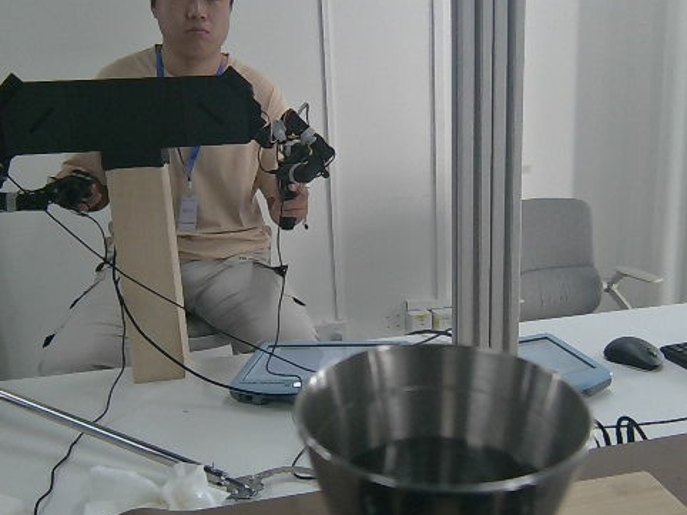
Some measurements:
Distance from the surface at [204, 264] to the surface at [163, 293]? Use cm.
Estimated: 45.4 centimetres.

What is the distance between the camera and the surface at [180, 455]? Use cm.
92.3 centimetres or so.

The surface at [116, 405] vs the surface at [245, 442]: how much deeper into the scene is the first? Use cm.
My estimate is 15.1 centimetres.

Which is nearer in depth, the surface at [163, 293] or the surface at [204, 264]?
That would be the surface at [163, 293].

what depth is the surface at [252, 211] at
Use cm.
Approximately 177.3 centimetres.

